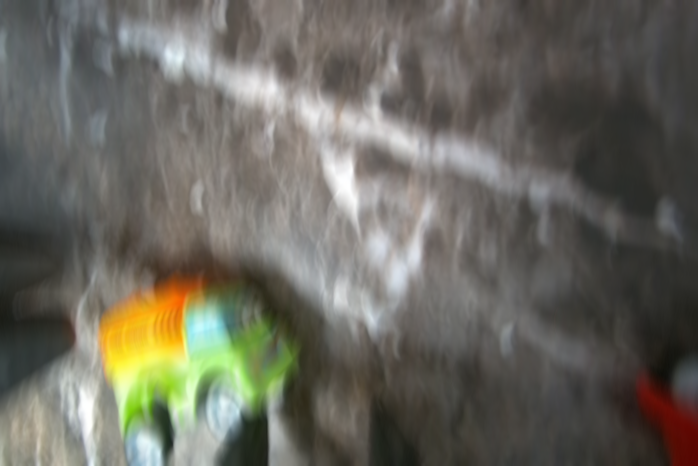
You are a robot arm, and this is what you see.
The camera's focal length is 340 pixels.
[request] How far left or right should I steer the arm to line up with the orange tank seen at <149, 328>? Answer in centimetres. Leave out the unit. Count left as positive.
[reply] 4.5
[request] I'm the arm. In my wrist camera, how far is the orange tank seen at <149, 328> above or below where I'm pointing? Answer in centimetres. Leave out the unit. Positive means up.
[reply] 2.5
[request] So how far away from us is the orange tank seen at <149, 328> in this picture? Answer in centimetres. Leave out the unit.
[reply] 9.0
